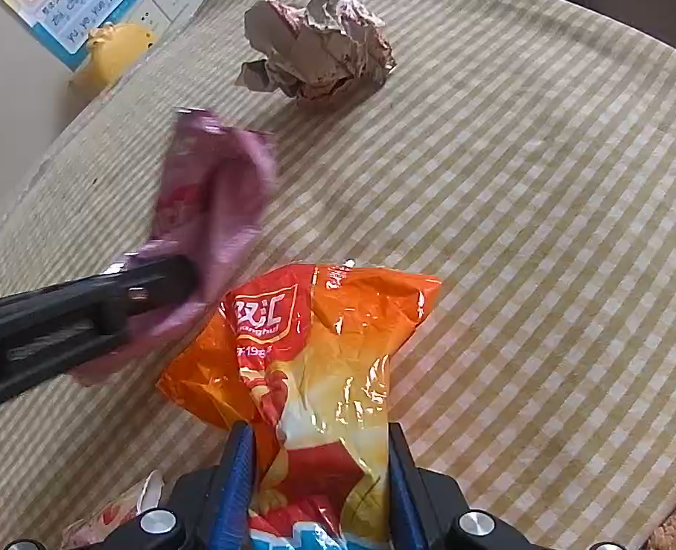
Input: In this picture, how far from the camera is point x=275, y=386?
Output: Roughly 120mm.
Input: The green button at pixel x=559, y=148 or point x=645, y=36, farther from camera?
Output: I don't see a green button.
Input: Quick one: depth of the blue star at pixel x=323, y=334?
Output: I can't see the blue star here.
